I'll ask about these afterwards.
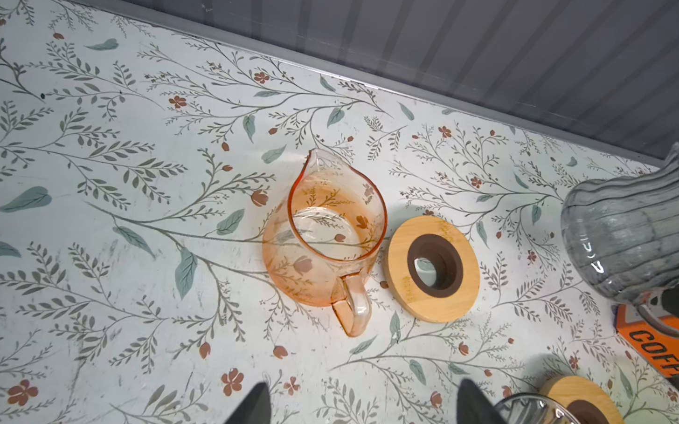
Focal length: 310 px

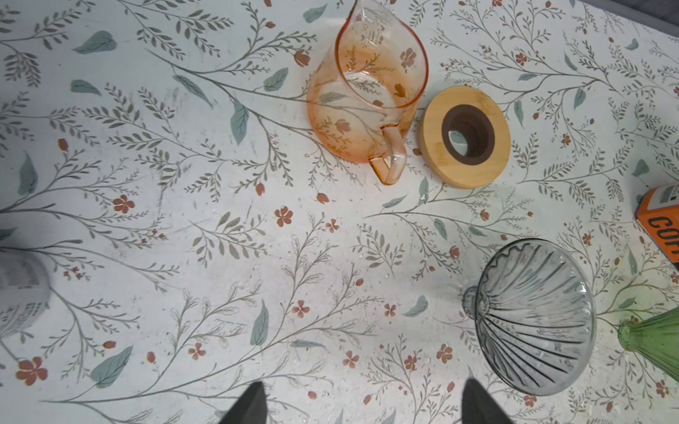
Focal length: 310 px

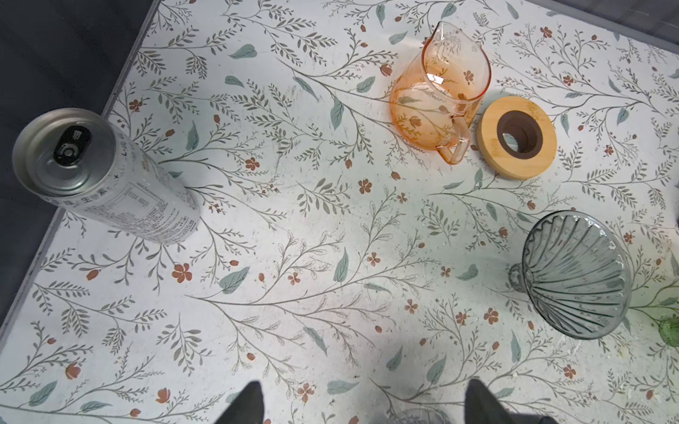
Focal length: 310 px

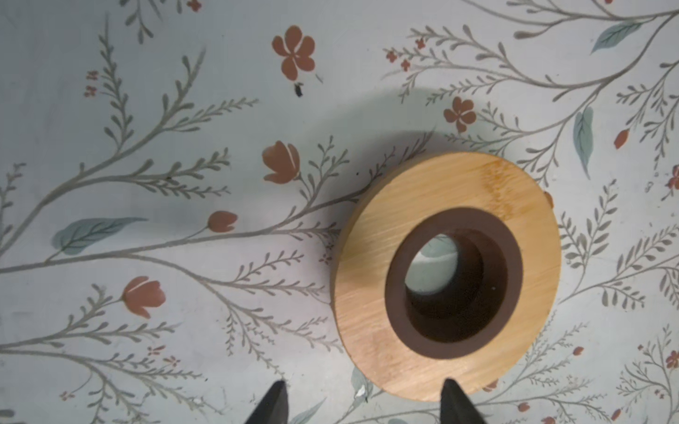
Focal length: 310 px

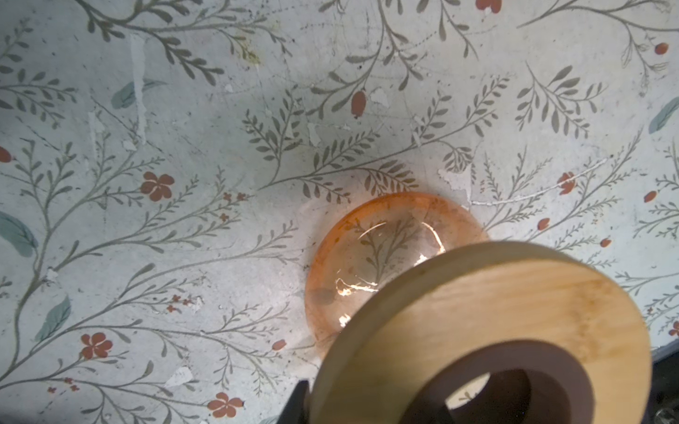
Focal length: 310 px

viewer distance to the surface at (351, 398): 2.7in
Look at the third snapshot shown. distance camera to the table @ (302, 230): 13.6in
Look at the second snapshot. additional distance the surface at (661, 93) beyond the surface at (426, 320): 4.2in
